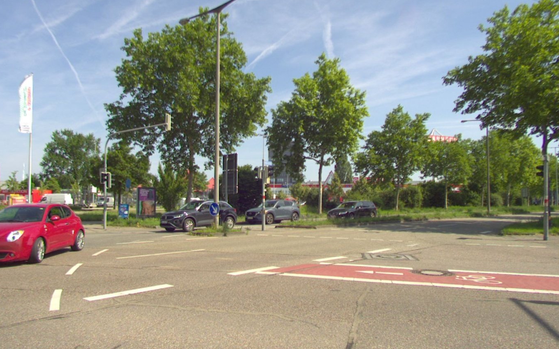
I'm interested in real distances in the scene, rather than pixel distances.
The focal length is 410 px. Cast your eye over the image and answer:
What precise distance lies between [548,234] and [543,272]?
12667mm

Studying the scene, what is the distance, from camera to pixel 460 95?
2671 centimetres

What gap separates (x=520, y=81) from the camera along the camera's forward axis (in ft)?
68.6

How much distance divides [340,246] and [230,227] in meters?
5.37

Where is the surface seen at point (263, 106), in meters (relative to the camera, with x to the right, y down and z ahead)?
(-1.02, -4.12, 25.75)

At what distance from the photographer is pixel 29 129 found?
3353 cm

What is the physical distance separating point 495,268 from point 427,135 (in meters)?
41.1

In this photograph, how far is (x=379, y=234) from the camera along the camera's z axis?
19665mm

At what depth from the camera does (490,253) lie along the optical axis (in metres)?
12.8

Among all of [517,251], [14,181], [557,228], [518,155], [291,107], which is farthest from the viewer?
[518,155]

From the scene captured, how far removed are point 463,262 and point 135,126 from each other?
2143cm

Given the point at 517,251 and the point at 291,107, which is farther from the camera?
the point at 291,107

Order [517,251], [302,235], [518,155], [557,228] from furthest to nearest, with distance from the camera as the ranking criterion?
[518,155]
[557,228]
[302,235]
[517,251]

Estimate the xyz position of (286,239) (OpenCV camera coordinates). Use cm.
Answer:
(28, 253, 1654)

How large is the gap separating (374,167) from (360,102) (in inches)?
657

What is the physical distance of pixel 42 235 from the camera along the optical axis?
968 cm

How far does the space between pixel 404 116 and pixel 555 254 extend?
3690 cm

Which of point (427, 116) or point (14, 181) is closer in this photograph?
point (427, 116)

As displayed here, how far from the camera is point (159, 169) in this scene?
35.6 metres

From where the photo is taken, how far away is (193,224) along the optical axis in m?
19.5

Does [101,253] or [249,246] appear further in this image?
[249,246]

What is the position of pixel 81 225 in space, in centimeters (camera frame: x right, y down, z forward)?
(-600, 149, 1196)

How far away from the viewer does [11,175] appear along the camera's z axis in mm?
56891
